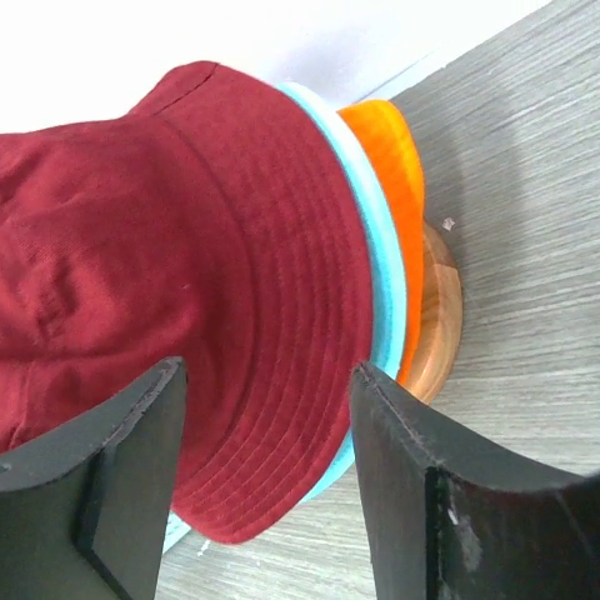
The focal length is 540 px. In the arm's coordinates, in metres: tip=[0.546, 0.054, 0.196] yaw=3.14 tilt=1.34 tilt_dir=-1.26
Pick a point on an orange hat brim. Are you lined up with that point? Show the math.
Orange hat brim: at (389, 150)
Spot straight below the gripper: (567, 414)
Error right in the image: about -0.024 m
Error up in the image: about 0.122 m
Image right, in the arm's axes = (cos(yaw), sin(yaw)) = (cos(3.14), sin(3.14)) = (-1.000, 0.002)
Image up, in the arm's axes = (-sin(yaw), cos(yaw)) = (-0.002, -1.000)
Move = error right * image right + error up * image up = -0.024 * (-1.000, 0.002) + 0.122 * (-0.002, -1.000) = (0.024, -0.122) m
Goal = tip + move = (0.546, 0.054) + (0.024, -0.122) = (0.570, -0.068) m
Distance to move = sqrt(0.024^2 + (-0.122)^2) = 0.124 m
Lined up (within 0.02 m)? 0.124 >= 0.02, so no
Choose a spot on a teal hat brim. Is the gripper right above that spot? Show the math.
Teal hat brim: at (389, 288)
Spot straight below the gripper: (567, 414)
Error right in the image: about -0.022 m
Error up in the image: about 0.049 m
Image right, in the arm's axes = (cos(yaw), sin(yaw)) = (cos(3.14), sin(3.14)) = (-1.000, 0.002)
Image up, in the arm's axes = (-sin(yaw), cos(yaw)) = (-0.002, -1.000)
Move = error right * image right + error up * image up = -0.022 * (-1.000, 0.002) + 0.049 * (-0.002, -1.000) = (0.022, -0.049) m
Goal = tip + move = (0.546, 0.054) + (0.022, -0.049) = (0.568, 0.005) m
Distance to move = sqrt(0.022^2 + (-0.049)^2) = 0.054 m
Lined up (within 0.02 m)? 0.054 >= 0.02, so no
